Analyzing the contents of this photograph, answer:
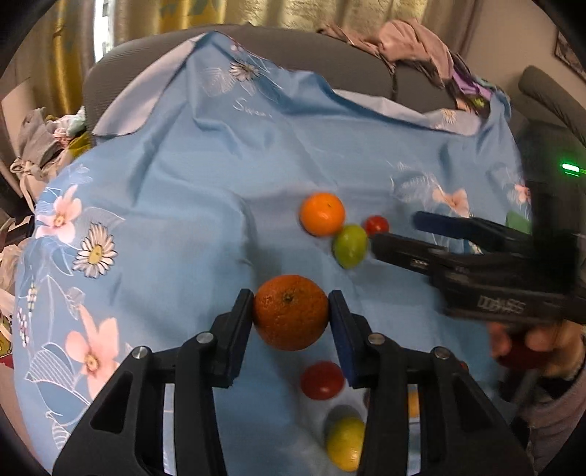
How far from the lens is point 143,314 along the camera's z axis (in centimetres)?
14.5

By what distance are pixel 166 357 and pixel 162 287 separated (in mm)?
118

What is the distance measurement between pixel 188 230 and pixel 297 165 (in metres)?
0.138

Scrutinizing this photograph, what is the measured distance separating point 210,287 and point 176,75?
0.401 metres

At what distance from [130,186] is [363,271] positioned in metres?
0.286

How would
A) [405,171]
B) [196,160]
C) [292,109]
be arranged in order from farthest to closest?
1. [292,109]
2. [405,171]
3. [196,160]

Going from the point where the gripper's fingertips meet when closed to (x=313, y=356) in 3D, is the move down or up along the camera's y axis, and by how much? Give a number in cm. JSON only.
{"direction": "down", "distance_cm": 5.8}

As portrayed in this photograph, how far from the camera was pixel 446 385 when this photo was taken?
0.153 ft

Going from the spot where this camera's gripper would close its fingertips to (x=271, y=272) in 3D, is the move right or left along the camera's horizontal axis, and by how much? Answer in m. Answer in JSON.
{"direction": "left", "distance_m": 0.020}

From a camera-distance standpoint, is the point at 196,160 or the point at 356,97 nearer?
the point at 196,160

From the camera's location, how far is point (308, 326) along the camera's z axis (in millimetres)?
100

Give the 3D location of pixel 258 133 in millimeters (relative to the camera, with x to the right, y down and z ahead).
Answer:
(-54, -162, 314)

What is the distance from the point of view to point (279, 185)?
22.6 centimetres

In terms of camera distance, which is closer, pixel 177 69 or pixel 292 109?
pixel 177 69

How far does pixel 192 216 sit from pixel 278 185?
9.2 centimetres

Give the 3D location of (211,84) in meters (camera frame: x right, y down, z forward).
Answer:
(-0.151, -0.284, 0.322)

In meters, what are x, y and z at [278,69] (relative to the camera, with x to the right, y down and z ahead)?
(-0.028, -0.315, 0.328)

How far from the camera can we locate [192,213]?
0.198m

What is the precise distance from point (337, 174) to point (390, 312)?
175 mm

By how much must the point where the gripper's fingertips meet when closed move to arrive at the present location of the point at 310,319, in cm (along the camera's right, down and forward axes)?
(0.8, 0.3, -3.0)

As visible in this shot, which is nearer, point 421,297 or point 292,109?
point 421,297

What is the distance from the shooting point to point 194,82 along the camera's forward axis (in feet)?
0.989

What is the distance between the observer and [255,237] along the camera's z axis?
0.687 ft

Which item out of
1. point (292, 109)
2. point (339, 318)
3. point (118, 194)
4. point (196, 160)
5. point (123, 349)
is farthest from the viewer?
point (292, 109)

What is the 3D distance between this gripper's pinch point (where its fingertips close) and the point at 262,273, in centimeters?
7.1

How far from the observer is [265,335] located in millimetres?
102

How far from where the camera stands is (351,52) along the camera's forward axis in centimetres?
39.0
